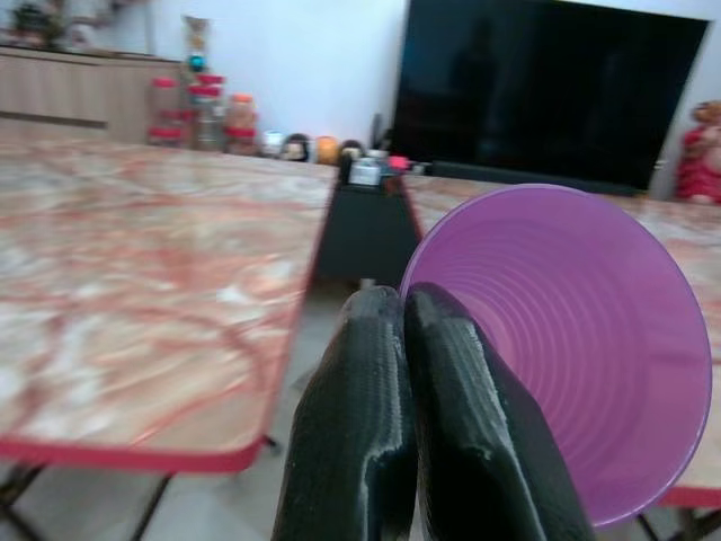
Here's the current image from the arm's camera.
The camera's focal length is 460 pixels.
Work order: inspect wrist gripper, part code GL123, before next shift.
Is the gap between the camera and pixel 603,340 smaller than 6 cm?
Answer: no
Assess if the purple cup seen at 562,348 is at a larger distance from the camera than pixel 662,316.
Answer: yes
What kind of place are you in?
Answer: An indoor room, like a living room
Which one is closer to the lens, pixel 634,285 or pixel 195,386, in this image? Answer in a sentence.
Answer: It's pixel 634,285.
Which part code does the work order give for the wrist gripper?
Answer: GL123
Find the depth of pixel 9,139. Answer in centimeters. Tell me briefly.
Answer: 95.3 cm from the camera.
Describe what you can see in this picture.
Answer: A black gripper holds a purple cup by its rim in front of two marbled tables with red edges, with a large dark screen and assorted jars in the background.
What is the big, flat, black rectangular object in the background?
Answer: It is a television with its screen dark.
